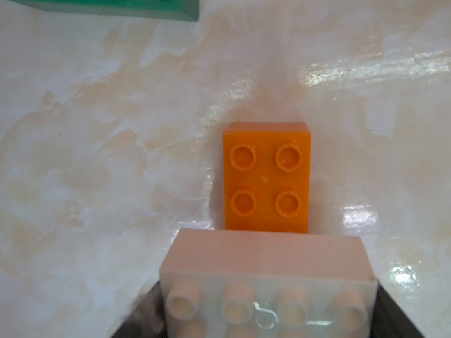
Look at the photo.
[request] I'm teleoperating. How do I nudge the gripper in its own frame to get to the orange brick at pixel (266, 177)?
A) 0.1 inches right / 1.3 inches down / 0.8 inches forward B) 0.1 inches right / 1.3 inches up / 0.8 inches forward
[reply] B) 0.1 inches right / 1.3 inches up / 0.8 inches forward
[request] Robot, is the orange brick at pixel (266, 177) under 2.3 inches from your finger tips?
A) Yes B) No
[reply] A) Yes
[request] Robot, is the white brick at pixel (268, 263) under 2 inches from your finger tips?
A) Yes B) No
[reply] A) Yes
